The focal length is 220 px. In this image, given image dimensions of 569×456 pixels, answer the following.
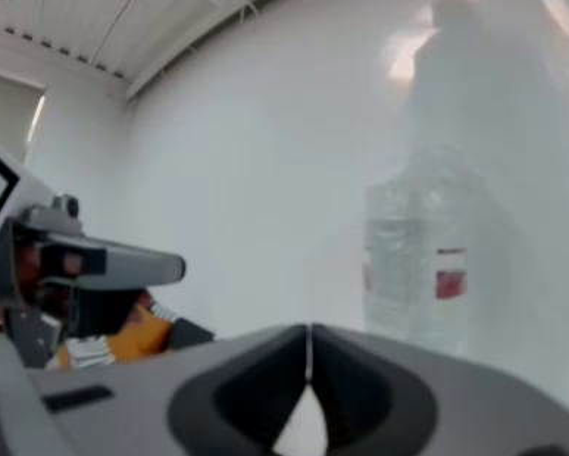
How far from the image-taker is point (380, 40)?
26.95 inches

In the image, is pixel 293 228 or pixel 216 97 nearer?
pixel 293 228

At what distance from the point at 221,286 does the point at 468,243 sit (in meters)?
1.019

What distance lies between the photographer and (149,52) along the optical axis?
168.7 centimetres

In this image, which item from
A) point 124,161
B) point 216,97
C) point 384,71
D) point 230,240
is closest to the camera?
point 384,71

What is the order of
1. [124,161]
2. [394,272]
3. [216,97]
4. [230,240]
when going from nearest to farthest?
1. [394,272]
2. [230,240]
3. [216,97]
4. [124,161]

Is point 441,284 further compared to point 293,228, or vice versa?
point 293,228

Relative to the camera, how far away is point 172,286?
1.336 metres

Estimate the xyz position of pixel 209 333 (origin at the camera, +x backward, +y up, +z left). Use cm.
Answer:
(-107.5, -54.3, 39.4)

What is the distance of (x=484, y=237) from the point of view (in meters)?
0.486

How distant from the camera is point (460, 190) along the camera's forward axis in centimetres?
36.9

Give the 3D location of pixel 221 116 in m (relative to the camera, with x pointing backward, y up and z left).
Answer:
(-1.183, 0.638, 0.376)

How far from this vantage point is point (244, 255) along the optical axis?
993 mm

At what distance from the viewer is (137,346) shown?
1.071m

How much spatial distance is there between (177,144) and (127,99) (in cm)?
164.5

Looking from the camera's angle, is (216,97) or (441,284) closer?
(441,284)

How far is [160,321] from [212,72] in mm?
1641

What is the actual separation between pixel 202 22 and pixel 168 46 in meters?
0.647

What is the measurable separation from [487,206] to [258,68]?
1.252m

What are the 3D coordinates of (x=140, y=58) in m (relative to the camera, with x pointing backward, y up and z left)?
(-1.754, 1.733, 1.552)

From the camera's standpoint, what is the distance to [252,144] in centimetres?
101.9

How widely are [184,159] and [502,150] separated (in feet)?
5.254

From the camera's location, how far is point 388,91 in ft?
2.184
